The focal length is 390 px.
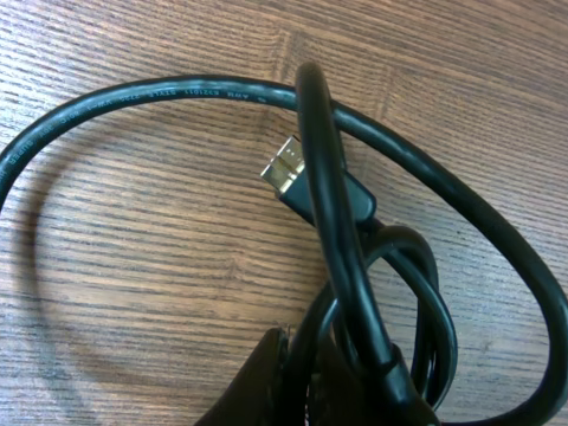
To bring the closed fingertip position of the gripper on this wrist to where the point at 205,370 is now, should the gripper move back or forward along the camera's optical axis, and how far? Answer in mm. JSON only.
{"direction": "forward", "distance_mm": 28}

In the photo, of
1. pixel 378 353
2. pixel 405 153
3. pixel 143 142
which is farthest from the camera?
pixel 143 142

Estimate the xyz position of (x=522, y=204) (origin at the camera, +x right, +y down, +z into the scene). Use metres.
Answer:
(0.093, -0.003, 0.144)

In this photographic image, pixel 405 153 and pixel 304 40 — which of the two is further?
pixel 304 40

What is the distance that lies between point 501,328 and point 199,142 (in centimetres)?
13.2

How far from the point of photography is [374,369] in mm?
68

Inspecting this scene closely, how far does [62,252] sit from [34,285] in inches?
0.46

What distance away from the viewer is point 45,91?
0.108 meters

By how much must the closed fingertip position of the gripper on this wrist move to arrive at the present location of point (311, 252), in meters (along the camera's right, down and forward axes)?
(0.006, -0.021, 0.032)

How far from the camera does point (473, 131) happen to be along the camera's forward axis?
0.137m

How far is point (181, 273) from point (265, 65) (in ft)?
0.228

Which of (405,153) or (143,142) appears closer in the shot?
(405,153)

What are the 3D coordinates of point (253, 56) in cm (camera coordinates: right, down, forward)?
(-0.9, -4.9, 11.9)

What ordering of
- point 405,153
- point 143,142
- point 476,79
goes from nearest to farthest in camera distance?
point 405,153 < point 143,142 < point 476,79

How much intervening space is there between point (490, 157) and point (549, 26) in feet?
0.187

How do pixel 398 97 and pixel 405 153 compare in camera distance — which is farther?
pixel 398 97

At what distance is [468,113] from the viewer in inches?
5.37

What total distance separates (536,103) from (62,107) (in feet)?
0.527

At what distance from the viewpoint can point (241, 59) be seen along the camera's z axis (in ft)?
0.390

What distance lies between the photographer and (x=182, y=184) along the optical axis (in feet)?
0.386

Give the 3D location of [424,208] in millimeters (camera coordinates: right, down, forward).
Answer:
(50, -1, 135)

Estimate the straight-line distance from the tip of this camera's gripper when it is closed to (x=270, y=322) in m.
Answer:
0.032

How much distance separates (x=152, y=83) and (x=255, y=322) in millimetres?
78

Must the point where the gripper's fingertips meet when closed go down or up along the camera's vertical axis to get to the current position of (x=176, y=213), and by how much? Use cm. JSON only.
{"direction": "up", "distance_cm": 3.4}

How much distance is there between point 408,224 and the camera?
5.29 inches

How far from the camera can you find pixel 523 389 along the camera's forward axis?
0.150 m

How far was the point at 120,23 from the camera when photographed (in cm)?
11.1
